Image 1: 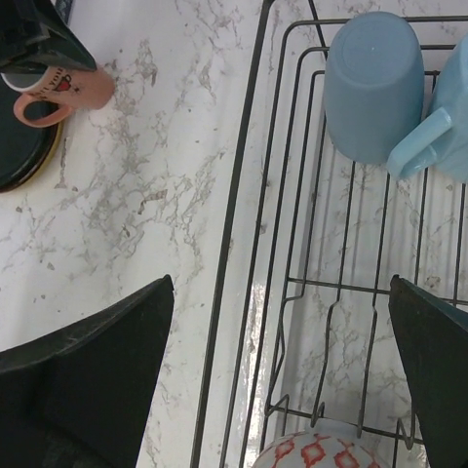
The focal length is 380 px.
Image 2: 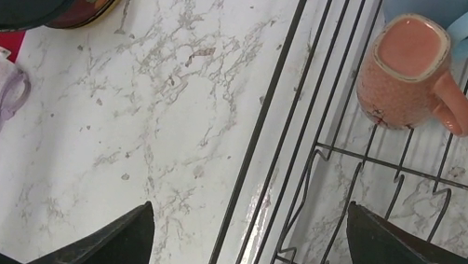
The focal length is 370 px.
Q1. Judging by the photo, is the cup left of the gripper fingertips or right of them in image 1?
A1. right

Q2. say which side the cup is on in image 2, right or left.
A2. right

